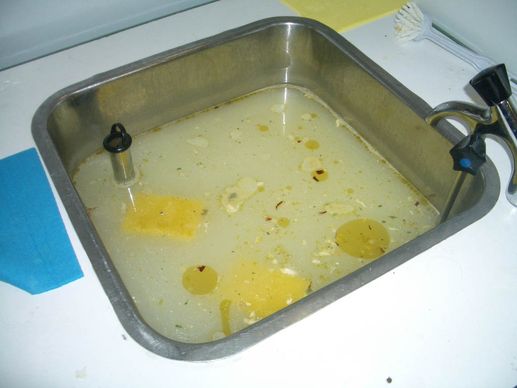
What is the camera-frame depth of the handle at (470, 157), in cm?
57.3
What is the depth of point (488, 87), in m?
0.53
